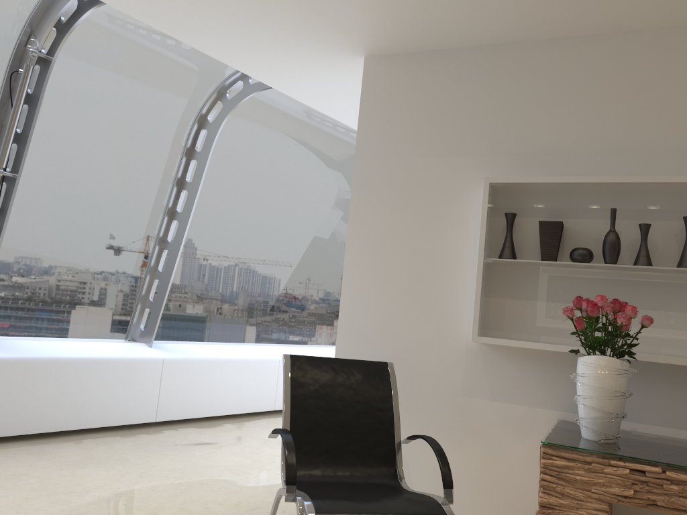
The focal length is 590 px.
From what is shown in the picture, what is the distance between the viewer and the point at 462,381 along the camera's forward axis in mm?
3415

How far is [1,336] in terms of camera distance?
4.83m

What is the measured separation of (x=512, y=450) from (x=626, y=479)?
95 cm

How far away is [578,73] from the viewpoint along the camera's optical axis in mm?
3362

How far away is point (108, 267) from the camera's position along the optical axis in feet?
17.6

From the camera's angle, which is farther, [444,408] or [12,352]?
[12,352]

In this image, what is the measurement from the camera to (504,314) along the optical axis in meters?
3.20

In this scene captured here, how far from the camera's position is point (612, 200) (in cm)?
305

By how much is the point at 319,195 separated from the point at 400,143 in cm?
341

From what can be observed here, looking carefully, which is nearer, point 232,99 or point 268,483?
point 268,483

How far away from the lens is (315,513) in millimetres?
2293

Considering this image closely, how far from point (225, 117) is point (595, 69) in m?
3.20

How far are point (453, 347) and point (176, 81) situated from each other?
336cm

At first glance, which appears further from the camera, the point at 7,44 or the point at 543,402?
the point at 7,44

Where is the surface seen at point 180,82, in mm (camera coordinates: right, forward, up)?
(-1414, 5169, 1518)

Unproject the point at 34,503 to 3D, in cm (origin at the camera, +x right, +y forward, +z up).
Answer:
(-169, 326, -135)

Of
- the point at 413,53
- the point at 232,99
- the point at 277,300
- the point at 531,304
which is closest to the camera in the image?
the point at 531,304

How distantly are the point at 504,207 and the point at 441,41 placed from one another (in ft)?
3.73

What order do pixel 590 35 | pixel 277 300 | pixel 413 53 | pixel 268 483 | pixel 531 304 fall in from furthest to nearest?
pixel 277 300, pixel 268 483, pixel 413 53, pixel 590 35, pixel 531 304

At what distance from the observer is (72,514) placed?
316cm

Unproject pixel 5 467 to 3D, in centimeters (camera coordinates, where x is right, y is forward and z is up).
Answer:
(-218, 383, -135)

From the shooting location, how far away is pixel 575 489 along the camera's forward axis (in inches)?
94.9

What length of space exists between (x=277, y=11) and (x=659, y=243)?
2.43 m
